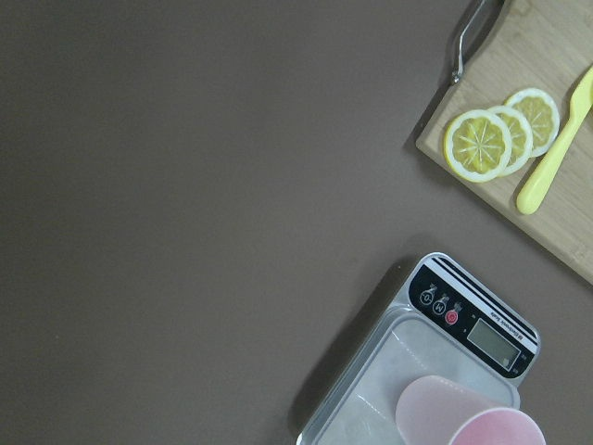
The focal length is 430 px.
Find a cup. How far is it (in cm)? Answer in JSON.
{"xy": [439, 412], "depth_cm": 28.9}
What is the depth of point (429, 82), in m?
0.366
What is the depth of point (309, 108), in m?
0.345
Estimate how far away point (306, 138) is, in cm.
34.6
